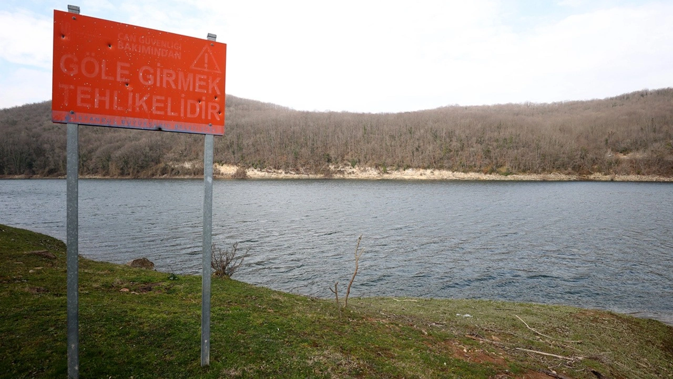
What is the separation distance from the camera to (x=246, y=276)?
18.7 meters

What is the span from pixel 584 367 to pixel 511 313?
5068 millimetres

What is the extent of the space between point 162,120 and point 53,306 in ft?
16.2

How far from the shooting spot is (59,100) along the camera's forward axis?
4020mm

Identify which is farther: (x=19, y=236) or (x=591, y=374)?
(x=19, y=236)

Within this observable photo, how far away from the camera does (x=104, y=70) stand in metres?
4.27

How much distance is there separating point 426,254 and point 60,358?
22.0 m

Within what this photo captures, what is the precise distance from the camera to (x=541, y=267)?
21.7 m

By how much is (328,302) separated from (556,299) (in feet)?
38.8

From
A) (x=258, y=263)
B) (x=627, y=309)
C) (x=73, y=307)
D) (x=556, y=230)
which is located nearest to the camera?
(x=73, y=307)

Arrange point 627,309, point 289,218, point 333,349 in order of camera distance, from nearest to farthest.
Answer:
point 333,349 < point 627,309 < point 289,218

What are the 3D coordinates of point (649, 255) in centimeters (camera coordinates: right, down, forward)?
(2127, 446, 2467)

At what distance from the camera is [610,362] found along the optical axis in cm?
827

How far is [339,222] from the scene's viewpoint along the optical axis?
3756cm

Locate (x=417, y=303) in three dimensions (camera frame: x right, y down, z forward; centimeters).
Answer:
(301, 424, 1345)

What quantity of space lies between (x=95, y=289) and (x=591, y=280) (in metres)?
22.3

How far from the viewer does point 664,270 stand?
68.9 ft

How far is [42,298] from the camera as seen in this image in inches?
285

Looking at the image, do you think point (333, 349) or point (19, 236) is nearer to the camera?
point (333, 349)

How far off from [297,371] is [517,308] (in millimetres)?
11089

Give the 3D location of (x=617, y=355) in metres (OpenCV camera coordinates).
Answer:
(7.25, 4.27, 9.35)

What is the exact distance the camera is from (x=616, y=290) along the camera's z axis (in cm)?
1770
